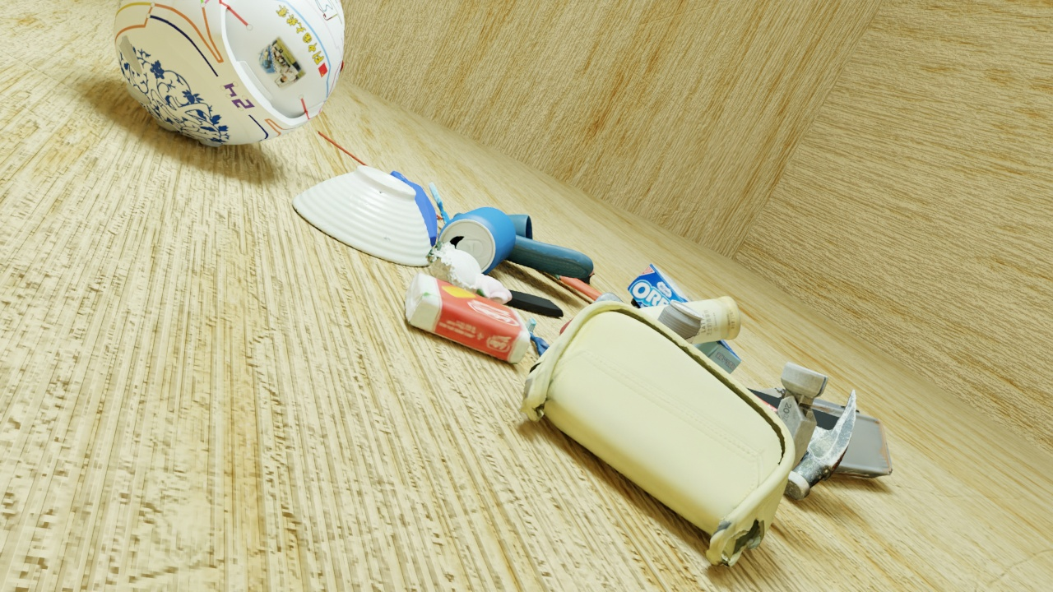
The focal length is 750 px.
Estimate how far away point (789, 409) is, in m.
0.82
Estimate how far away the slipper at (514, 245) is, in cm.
108.3
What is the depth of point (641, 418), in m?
0.58
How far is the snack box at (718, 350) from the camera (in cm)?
107.6
